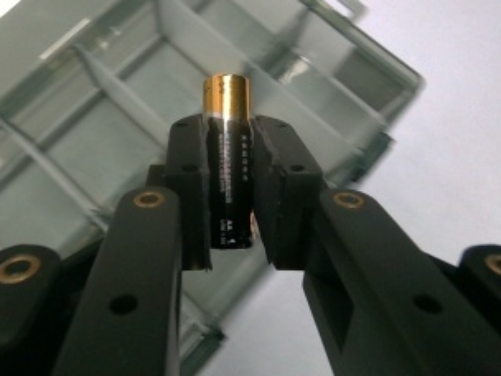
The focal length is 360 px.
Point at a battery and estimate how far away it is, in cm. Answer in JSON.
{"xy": [226, 88], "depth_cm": 11.0}
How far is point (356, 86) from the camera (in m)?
0.19
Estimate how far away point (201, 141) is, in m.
0.10
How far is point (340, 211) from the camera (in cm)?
7.5
